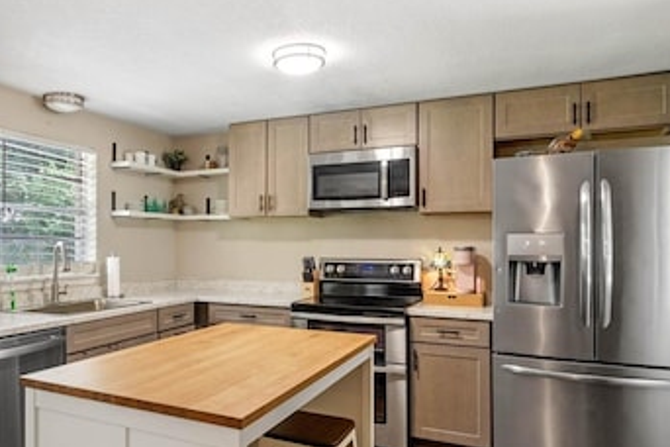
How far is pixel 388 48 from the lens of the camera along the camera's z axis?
3046 mm

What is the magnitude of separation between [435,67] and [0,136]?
268 cm

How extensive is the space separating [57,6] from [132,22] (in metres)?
0.34

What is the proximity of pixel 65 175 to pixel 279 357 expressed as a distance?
265cm

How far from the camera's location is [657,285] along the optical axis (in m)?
3.19

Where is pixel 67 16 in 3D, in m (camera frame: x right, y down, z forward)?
(-1.19, -0.92, 2.36)

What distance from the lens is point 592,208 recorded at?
3303 millimetres

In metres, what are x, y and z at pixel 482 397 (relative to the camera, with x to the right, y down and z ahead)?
(0.86, 1.06, 3.58)

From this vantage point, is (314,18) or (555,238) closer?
(314,18)

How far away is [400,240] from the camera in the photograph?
14.7 feet

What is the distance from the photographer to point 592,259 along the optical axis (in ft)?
10.7

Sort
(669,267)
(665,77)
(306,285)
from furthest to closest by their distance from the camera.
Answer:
(306,285), (665,77), (669,267)

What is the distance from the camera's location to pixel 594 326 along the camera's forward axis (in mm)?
3262

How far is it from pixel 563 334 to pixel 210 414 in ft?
8.12

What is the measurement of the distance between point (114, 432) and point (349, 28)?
2070 millimetres

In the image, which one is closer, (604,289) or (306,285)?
(604,289)

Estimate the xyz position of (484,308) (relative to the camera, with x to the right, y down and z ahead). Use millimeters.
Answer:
(945, 571, 3930)

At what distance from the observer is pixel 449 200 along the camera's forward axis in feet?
13.4

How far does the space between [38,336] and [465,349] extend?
2513 millimetres

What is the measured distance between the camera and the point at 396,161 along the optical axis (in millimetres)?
4146

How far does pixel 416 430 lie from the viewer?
12.1 feet

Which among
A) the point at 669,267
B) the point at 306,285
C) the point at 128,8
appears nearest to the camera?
the point at 128,8

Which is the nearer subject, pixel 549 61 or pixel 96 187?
pixel 549 61
